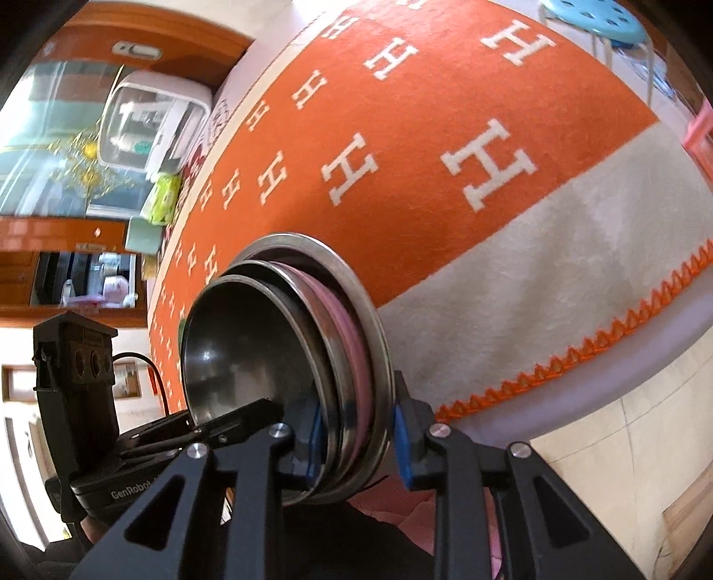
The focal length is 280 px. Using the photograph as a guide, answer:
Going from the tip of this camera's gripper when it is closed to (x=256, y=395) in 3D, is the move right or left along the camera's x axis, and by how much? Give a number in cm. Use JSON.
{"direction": "left", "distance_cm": 6.2}

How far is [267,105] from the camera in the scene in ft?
0.931

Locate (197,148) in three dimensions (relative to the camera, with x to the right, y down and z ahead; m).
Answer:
(-0.397, -0.393, 0.502)

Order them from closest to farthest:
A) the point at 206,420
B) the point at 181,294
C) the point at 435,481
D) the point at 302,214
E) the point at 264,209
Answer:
the point at 435,481, the point at 206,420, the point at 302,214, the point at 264,209, the point at 181,294

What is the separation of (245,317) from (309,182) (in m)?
0.138

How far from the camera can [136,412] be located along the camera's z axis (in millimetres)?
1349

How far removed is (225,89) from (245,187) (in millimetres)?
442

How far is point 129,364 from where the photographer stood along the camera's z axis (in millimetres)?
1451

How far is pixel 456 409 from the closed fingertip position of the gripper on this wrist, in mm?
58

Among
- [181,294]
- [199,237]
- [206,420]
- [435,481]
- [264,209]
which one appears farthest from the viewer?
[181,294]

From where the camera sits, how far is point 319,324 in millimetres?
93

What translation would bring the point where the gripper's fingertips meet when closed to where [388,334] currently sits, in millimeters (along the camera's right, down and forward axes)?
(18, -20, 38)

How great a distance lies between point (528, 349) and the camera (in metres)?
0.115

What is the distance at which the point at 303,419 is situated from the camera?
0.084 metres

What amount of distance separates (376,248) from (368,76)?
16.5 centimetres

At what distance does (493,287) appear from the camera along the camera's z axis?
12.7 cm

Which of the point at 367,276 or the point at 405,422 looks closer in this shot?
the point at 405,422

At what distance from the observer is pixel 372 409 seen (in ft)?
0.331

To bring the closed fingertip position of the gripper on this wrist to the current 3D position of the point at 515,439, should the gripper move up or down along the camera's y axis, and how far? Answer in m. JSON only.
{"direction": "down", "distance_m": 0.034}

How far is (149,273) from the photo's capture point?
66.9 cm

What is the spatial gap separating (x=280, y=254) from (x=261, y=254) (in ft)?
0.048

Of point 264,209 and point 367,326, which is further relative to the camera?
point 264,209

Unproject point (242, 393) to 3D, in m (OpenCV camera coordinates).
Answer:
(-0.071, 0.053, 0.151)

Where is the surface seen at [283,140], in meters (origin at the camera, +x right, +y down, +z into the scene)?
(-0.081, -0.181, 0.249)

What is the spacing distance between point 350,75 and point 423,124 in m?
0.119

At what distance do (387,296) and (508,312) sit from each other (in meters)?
0.074

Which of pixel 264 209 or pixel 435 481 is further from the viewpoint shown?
pixel 264 209
